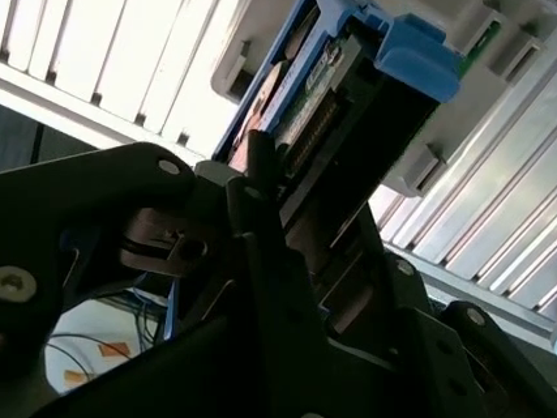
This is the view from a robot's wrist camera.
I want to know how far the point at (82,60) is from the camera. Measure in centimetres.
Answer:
41.4 centimetres
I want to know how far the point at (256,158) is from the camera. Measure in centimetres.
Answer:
14.1 centimetres
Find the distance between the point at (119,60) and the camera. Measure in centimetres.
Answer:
41.4 centimetres
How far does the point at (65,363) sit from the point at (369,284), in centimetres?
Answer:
162.7 centimetres
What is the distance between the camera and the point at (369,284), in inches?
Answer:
4.9 inches
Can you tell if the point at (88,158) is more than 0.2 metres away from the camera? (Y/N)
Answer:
N
